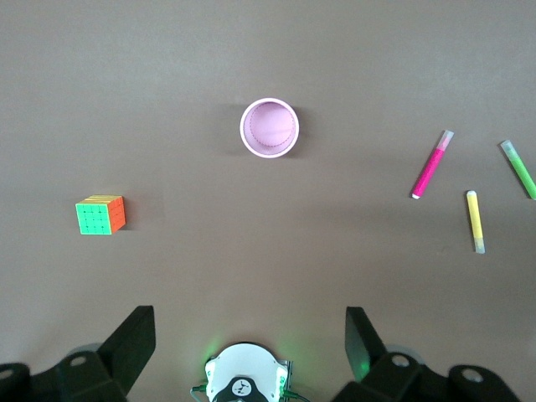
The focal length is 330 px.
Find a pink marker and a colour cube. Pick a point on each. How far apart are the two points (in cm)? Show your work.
Pink marker: pixel (436, 157), depth ≈ 58.6 cm
Colour cube: pixel (101, 213), depth ≈ 58.6 cm
Difference in the image plane ≈ 61.7 cm
Depth difference = 58.6 - 58.6 = 0.0 cm
Distance = sqrt(difference in the image plane^2 + depth difference^2) = sqrt(61.7^2 + 0.0^2) = 61.7 cm
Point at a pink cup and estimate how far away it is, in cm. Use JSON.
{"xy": [269, 123], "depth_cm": 58.3}
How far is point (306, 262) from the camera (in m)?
0.67
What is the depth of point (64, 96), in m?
0.58
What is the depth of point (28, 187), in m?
0.64
